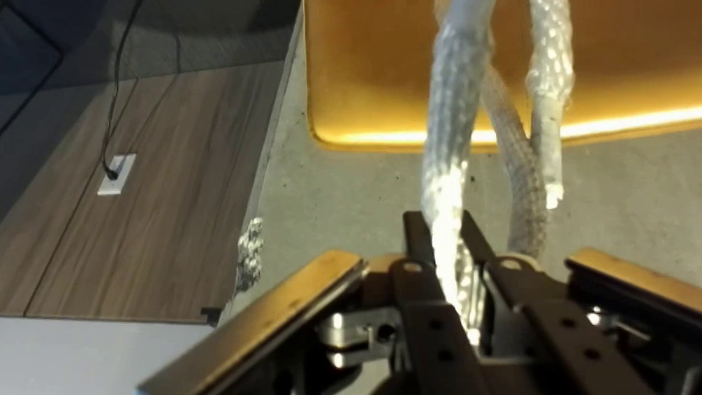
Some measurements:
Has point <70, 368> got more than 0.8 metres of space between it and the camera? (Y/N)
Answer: Y
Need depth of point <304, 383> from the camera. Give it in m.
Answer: 0.111 metres
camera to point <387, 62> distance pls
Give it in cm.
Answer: 42.6 centimetres
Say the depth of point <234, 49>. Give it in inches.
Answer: 66.1 inches
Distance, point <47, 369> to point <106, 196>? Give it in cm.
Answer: 51.7 centimetres
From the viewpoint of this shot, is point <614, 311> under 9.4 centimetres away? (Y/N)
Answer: N
